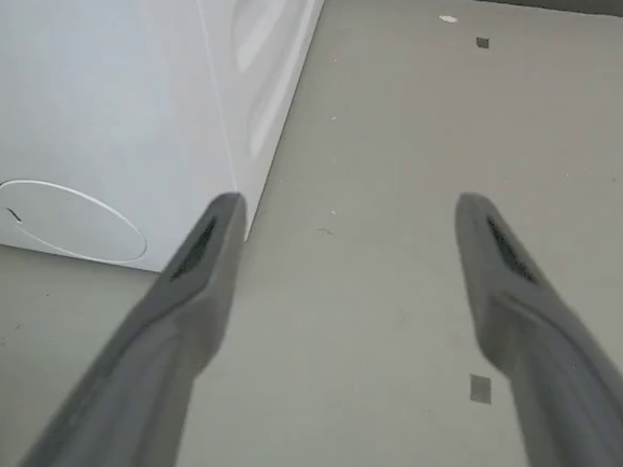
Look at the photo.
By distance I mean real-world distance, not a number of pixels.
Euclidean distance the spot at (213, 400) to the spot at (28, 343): 16 centimeters
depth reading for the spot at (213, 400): 43 centimeters
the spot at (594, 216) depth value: 52 centimeters
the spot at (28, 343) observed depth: 46 centimeters
